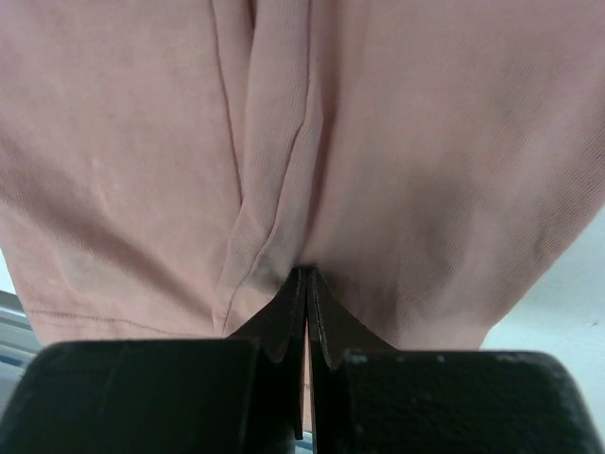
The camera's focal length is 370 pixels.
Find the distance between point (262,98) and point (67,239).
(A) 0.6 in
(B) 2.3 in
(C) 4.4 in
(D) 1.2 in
C
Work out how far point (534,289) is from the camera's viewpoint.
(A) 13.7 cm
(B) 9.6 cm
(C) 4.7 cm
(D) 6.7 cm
A
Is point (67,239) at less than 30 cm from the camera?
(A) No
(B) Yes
B
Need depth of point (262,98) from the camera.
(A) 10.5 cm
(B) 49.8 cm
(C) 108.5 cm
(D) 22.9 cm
A
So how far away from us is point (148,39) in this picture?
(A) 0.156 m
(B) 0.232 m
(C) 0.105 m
C
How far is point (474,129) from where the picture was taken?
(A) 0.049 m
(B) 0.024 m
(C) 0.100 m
C
